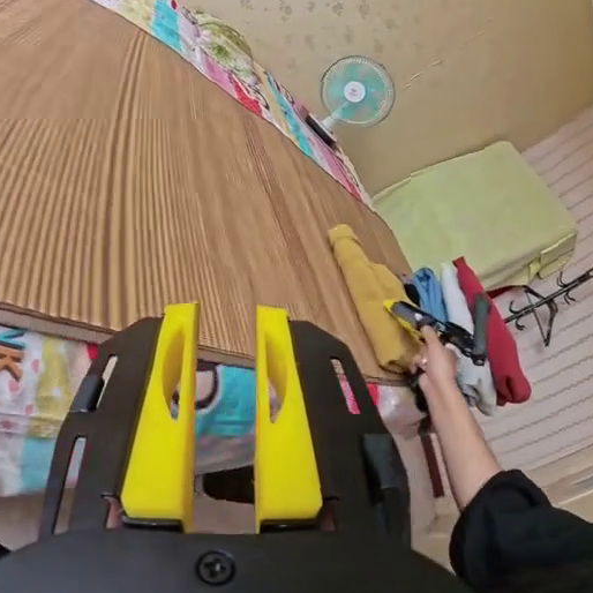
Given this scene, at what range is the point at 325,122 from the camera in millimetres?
1456

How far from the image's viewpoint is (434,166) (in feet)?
7.03

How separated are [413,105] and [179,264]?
194.2cm

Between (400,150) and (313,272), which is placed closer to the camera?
(313,272)

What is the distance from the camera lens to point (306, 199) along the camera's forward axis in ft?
2.43

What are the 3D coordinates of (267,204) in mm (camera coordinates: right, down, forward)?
(-47, -157, 546)

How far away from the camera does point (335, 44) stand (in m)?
1.28

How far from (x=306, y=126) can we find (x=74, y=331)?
1.36 meters

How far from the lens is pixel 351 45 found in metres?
1.30

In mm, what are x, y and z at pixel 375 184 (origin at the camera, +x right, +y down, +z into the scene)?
(567, -775, 2193)

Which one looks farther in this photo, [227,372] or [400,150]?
[400,150]

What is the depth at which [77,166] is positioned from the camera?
239mm

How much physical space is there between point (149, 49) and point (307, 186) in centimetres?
48.9

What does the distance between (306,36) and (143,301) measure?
5.089 feet

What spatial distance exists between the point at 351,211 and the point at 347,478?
3.360 ft

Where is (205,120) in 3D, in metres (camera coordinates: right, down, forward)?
(-0.157, -0.332, 0.541)

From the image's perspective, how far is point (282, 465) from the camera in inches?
2.69

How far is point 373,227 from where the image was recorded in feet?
3.80

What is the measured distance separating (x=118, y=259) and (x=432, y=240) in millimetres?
2088

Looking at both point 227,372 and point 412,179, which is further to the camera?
point 412,179

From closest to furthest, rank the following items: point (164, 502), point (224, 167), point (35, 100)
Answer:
point (164, 502) < point (35, 100) < point (224, 167)

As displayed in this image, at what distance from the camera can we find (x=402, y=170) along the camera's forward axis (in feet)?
6.97

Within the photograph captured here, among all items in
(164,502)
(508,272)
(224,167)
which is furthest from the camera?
(508,272)
